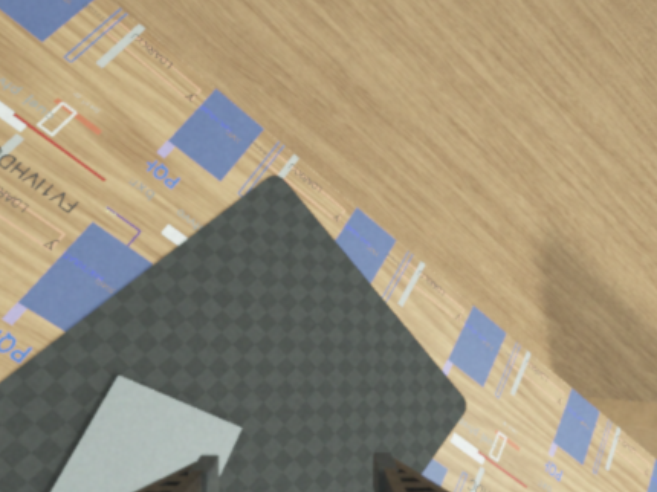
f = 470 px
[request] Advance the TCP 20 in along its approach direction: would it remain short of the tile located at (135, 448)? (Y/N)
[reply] N.
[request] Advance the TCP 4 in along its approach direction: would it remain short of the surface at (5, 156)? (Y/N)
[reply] Y.
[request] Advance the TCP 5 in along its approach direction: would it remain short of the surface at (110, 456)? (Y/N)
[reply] Y.
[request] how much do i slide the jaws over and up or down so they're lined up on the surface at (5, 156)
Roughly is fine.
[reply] Left 9 in, up 6 in.
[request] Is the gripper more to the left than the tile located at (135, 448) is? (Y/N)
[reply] N.
